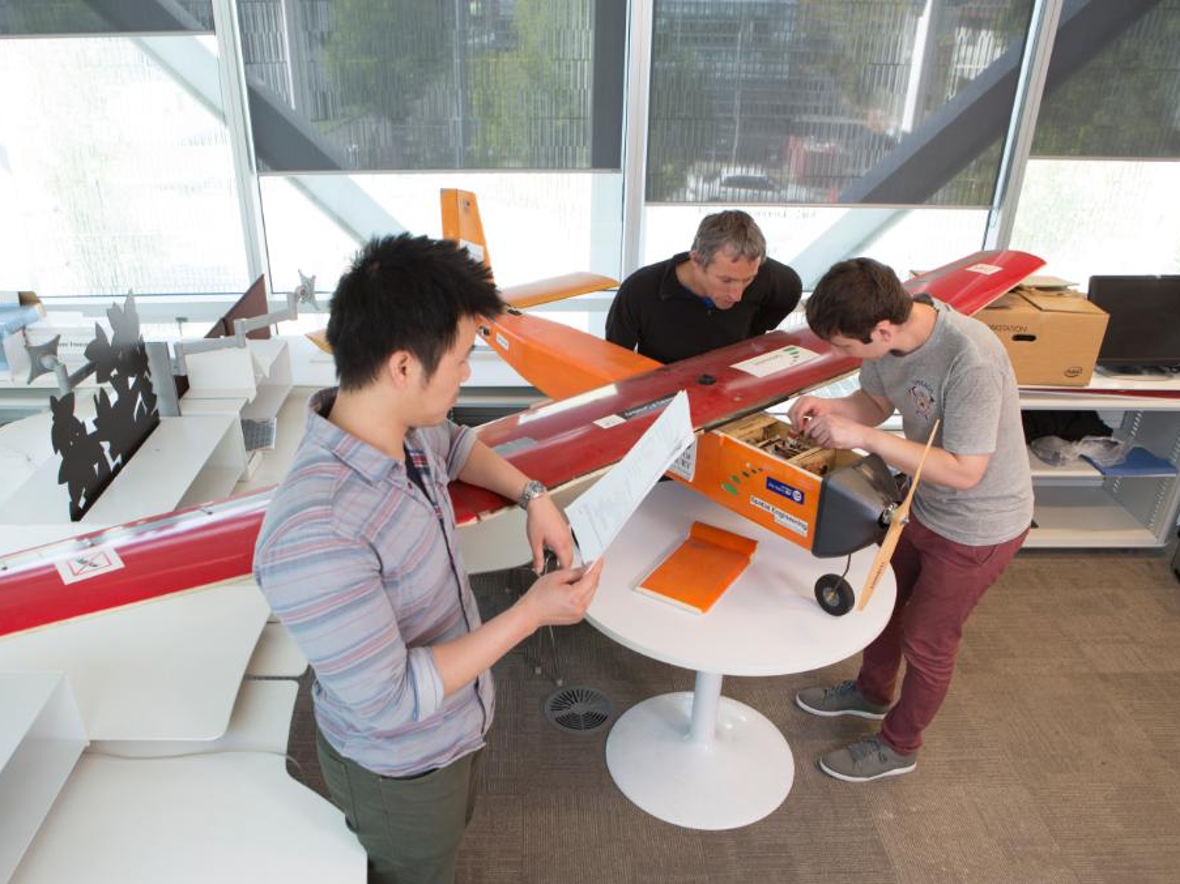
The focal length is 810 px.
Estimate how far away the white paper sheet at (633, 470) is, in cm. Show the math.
Endpoints: (691, 421), (574, 542)
Actual span ≈ 29.9 cm
Apparent span = √((691 - 574)² + (542 - 421)²) = 168 px
Depth = focal length · actual span / apparent span = 810 · 29.9 / 168 = 144.2 cm
